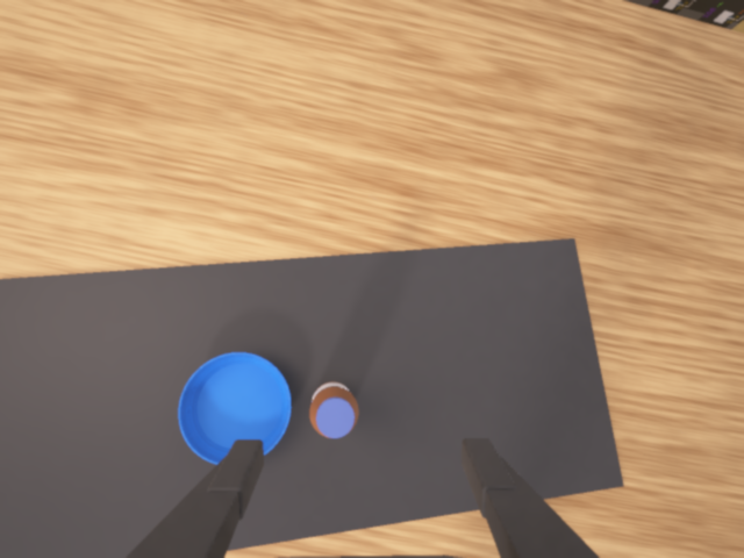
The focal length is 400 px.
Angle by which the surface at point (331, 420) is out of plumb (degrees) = 90
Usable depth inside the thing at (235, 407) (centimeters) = 2.1
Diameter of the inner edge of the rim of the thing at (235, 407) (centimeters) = 10.3
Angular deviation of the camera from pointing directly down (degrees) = 13
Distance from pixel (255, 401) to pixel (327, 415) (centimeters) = 13.1
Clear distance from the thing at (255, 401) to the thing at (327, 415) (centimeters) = 2.0
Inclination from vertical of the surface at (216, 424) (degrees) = 90
